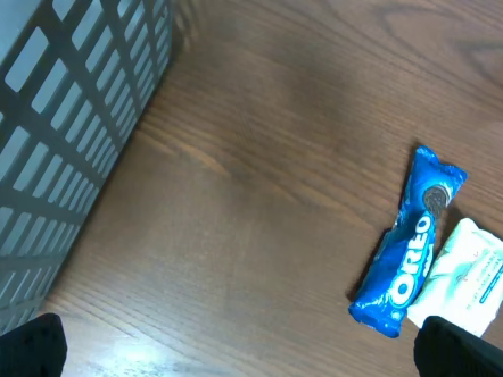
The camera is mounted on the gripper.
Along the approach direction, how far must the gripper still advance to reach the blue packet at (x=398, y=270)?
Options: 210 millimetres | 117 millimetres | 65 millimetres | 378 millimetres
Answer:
210 millimetres
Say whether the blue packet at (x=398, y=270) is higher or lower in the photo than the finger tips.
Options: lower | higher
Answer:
higher
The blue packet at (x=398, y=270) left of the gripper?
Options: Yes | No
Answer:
No
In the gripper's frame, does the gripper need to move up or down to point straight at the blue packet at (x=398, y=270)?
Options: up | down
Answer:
down
